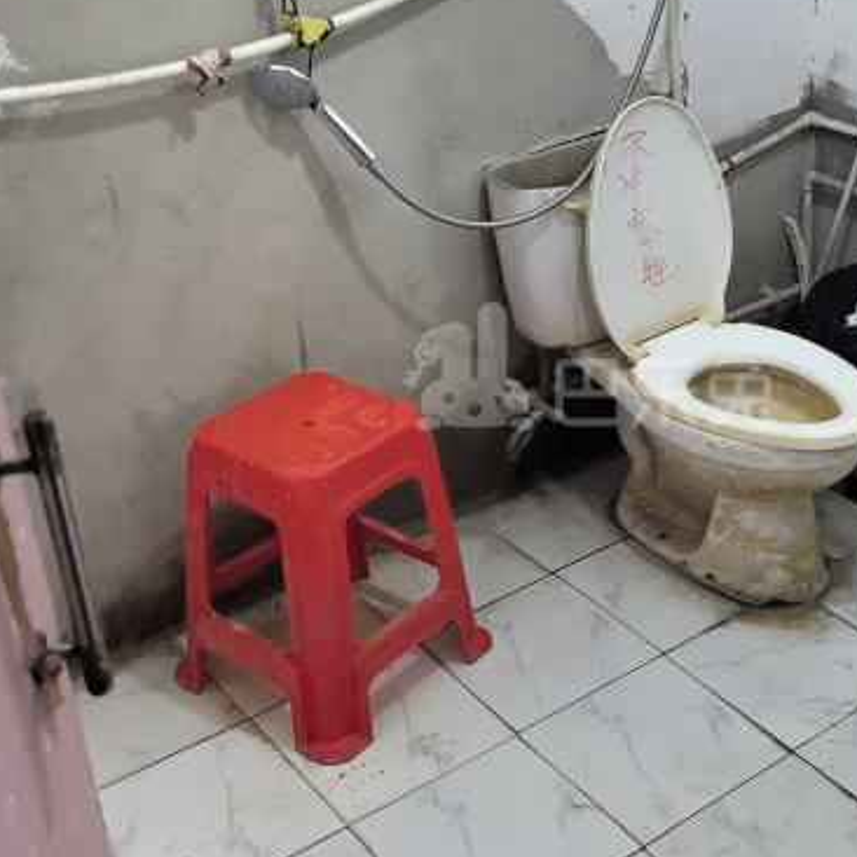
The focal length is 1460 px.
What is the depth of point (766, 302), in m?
3.252
